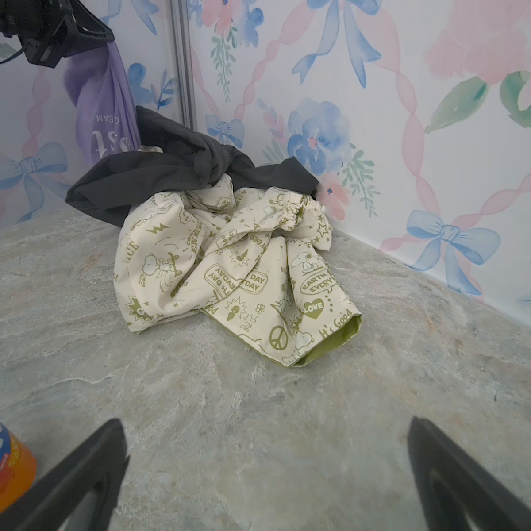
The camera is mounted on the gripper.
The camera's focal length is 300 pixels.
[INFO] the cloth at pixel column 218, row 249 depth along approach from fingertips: 35.6 cm
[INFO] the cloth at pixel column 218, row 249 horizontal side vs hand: left
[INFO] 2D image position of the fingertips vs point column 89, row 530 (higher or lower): higher
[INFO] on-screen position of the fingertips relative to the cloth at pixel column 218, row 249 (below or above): below
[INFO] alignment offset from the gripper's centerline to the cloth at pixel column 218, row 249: left 7.2 cm, then down 9.9 cm
